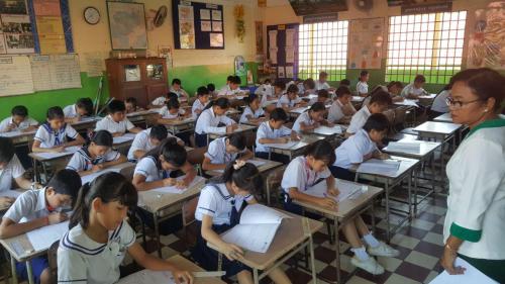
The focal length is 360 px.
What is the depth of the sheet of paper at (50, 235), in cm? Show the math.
Edges: (27, 237), (68, 222)
True size ≈ 24.0 cm
Size in the image = sqrt((68 - 27)^2 + (237 - 222)^2) = 44 px
Depth = focal length * true size / size in the image = 360 * 24.0 / 44 = 196.4 cm
